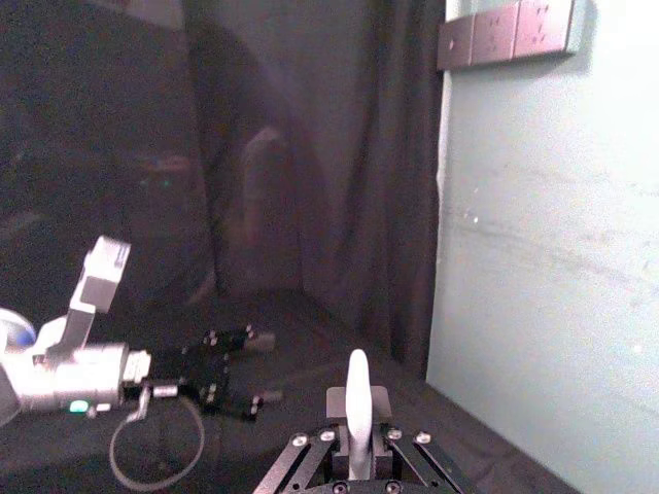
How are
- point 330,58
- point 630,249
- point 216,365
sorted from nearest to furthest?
point 216,365, point 630,249, point 330,58

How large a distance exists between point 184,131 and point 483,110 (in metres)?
0.582

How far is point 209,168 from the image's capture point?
2.676 feet

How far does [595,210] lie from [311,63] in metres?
0.577

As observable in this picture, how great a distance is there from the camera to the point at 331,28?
0.788 meters

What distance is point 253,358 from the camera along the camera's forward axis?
654 millimetres

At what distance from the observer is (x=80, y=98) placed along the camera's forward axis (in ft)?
2.308

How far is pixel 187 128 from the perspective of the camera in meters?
0.778

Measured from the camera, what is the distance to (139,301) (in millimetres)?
842

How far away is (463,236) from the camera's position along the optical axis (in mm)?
875

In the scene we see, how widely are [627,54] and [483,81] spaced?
0.244 meters

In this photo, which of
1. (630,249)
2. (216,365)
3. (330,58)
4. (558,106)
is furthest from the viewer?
(330,58)

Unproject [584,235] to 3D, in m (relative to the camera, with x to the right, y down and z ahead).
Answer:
(0.422, -0.021, 0.665)

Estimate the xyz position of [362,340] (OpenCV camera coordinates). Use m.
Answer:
(0.060, 0.163, 0.715)

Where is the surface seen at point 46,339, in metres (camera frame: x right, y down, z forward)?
(-0.242, 0.078, 0.345)

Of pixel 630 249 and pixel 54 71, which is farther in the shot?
pixel 54 71

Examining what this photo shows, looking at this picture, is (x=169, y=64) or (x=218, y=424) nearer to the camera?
(x=218, y=424)

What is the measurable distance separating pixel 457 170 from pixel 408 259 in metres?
0.224

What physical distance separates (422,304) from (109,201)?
695 millimetres

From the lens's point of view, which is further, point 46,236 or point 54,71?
point 46,236

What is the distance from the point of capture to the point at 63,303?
790 millimetres

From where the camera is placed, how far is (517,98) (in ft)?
2.396

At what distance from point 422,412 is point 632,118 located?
20.43 inches
